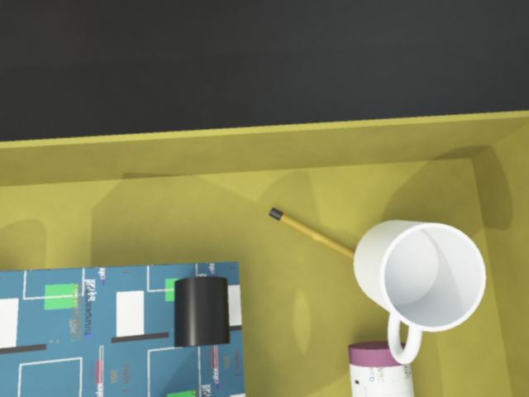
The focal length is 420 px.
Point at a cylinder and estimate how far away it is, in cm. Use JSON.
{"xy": [201, 312], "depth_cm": 32.3}
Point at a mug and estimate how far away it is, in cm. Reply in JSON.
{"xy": [419, 278], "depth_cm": 39.8}
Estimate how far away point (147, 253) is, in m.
0.444
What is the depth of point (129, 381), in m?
0.338
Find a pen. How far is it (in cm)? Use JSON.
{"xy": [312, 233], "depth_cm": 43.8}
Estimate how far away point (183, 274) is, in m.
0.371
